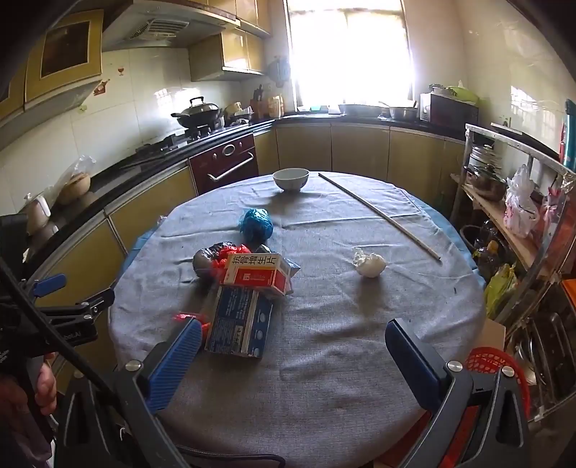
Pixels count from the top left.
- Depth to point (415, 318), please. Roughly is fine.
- Its depth is about 29 cm.
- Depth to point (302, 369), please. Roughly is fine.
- Its depth is about 25 cm.
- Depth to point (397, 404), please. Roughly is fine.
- Its depth is about 20 cm.
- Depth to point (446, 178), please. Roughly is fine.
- Its depth is about 127 cm.
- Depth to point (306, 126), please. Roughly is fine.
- Its depth is about 143 cm.
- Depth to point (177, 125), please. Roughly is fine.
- Its depth is about 124 cm.
